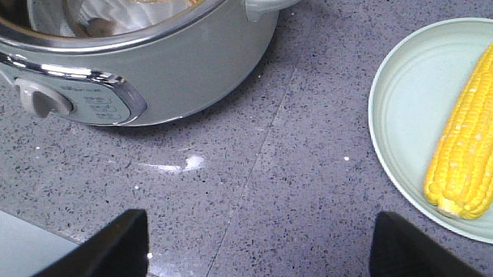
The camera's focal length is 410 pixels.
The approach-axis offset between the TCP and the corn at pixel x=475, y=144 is 7.2 inches.
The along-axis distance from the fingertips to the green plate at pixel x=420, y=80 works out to 10.3 inches.
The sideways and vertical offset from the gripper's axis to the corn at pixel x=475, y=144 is 6.2 inches right and 1.7 inches down.
